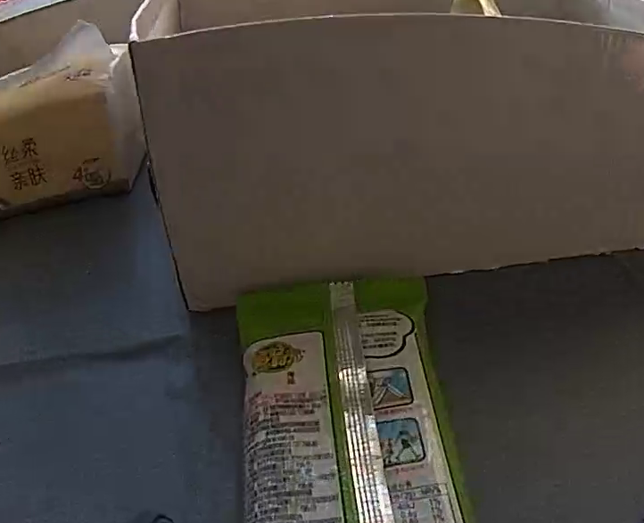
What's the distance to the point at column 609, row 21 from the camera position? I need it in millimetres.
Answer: 316 millimeters.
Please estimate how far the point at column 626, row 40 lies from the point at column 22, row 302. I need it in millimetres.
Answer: 301 millimeters.
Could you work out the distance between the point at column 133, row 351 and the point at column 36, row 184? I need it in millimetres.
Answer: 164 millimeters.
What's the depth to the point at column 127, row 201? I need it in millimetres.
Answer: 319 millimeters.
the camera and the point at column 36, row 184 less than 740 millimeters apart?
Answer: Yes.
